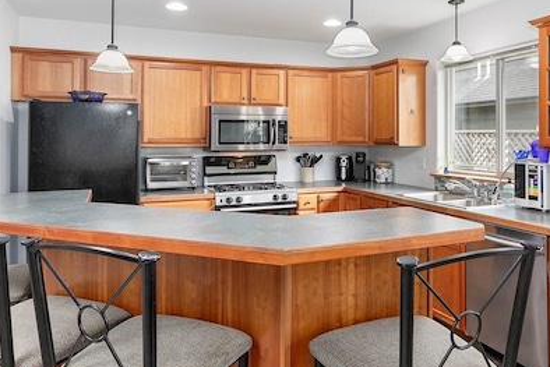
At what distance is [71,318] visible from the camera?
1.80m

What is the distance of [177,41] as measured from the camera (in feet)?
15.8

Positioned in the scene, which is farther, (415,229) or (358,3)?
(358,3)

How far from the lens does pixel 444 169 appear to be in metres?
4.34

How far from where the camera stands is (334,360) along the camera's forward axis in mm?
1523

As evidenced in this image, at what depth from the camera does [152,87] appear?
4.44 metres

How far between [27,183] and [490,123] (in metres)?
3.95

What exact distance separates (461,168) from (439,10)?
4.68ft

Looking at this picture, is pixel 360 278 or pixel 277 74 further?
pixel 277 74

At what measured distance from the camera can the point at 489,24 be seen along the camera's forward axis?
12.0 ft

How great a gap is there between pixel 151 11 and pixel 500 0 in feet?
9.49

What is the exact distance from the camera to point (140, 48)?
4.67 m

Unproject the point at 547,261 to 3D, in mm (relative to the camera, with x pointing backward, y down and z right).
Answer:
(-2520, 425, 1487)

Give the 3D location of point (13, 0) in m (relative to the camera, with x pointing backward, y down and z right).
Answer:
(-3.85, -1.46, -2.08)

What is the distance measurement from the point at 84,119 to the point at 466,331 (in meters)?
3.24

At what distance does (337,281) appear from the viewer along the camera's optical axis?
1.78 m

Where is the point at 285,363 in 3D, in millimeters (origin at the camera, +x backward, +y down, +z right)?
(-1704, 622, 41)

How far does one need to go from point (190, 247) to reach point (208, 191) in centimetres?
294

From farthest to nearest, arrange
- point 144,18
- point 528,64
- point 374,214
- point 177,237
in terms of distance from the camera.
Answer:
1. point 144,18
2. point 528,64
3. point 374,214
4. point 177,237

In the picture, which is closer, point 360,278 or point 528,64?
point 360,278

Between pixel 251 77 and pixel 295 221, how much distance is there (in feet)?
10.1

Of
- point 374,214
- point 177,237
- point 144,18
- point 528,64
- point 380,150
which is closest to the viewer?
point 177,237

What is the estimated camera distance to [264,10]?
3.96 metres
